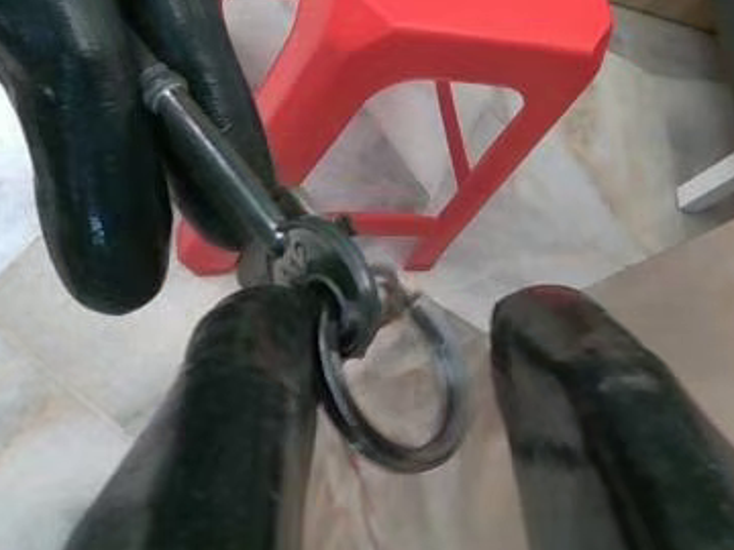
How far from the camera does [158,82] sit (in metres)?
0.113

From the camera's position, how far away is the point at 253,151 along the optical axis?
0.401ft

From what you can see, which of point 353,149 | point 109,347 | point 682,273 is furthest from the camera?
point 353,149

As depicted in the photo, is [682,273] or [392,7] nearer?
[682,273]

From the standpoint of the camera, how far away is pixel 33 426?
0.771 m

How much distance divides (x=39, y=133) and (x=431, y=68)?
1.890 feet

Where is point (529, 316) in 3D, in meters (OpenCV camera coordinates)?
(0.018, 0.005, 0.093)

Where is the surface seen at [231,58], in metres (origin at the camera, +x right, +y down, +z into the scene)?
(-0.021, -0.033, 0.125)

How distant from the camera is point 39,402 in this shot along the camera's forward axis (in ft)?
2.559

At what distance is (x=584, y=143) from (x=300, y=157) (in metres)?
0.607

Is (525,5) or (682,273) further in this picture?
(525,5)

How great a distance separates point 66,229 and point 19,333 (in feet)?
2.435

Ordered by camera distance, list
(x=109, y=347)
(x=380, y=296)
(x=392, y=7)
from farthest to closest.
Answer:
(x=109, y=347) → (x=392, y=7) → (x=380, y=296)

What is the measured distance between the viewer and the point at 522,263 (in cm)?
108.7

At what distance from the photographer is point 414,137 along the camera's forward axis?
41.78 inches

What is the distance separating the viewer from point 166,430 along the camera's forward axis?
6.6 cm

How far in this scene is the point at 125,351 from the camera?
0.829 m

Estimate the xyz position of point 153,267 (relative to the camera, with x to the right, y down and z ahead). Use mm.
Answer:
(-31, -1, 118)

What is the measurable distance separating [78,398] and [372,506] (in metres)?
0.412

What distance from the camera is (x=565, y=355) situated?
8.0 cm

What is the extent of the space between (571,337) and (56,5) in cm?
7.7
